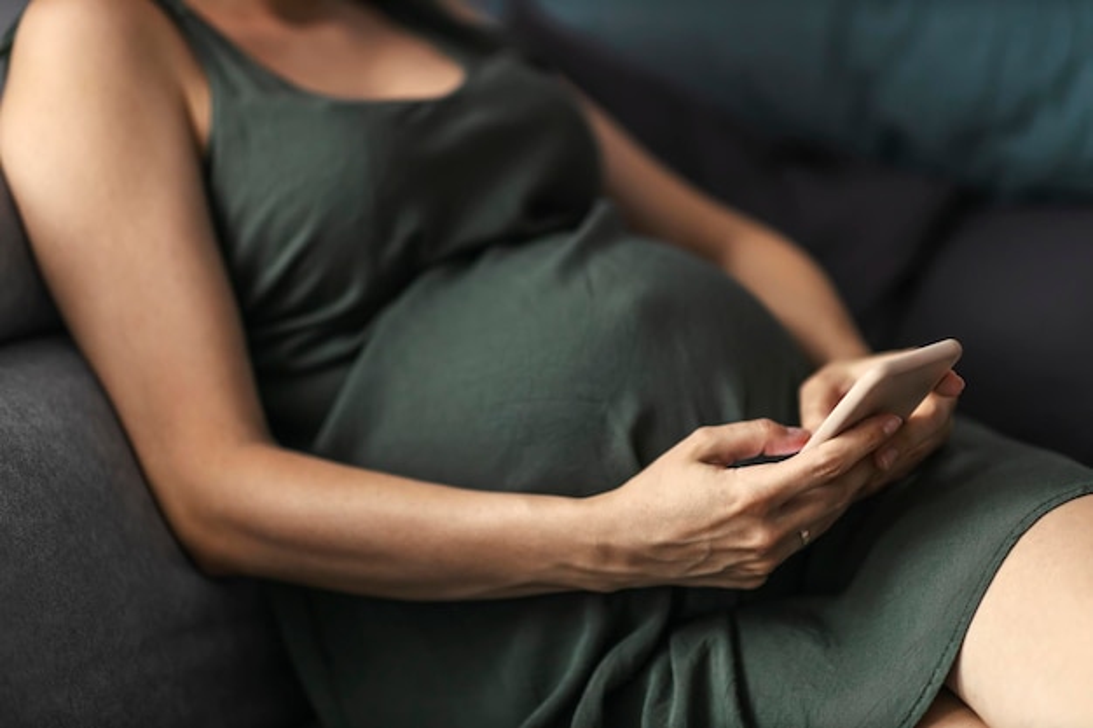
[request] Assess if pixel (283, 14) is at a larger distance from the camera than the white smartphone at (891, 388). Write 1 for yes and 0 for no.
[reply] 1
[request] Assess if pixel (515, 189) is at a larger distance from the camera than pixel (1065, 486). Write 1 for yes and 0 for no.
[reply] 1
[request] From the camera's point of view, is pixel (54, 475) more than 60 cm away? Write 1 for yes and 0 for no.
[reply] 1
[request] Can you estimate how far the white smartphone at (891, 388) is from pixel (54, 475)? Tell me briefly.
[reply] My estimate is 44.9 cm.
